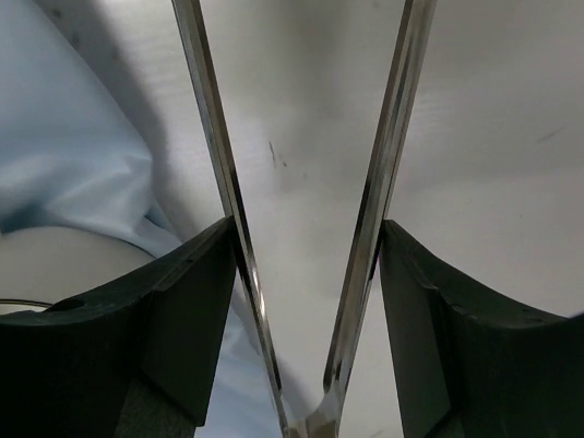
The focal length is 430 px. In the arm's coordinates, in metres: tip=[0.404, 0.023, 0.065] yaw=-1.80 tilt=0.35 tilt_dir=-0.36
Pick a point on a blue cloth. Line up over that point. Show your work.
Blue cloth: at (56, 156)
Going straight down, the gripper lands at: (306, 164)
Error right in the image ≈ -0.096 m
Error up in the image ≈ 0.016 m
Image right, in the arm's axes = (cos(yaw), sin(yaw)) = (cos(-1.80), sin(-1.80)) = (-0.227, -0.974)
Image up, in the arm's axes = (-sin(yaw), cos(yaw)) = (0.974, -0.227)
Move = error right × image right + error up × image up = -0.096 × (-0.227, -0.974) + 0.016 × (0.974, -0.227) = (0.037, 0.090) m
Target = tip + move = (0.404, 0.023) + (0.037, 0.090) = (0.441, 0.113) m
Length of the move = √(0.037² + 0.090²) = 0.097 m
Lined up already (within 0.02 m)? 0.097 ≥ 0.02, so no
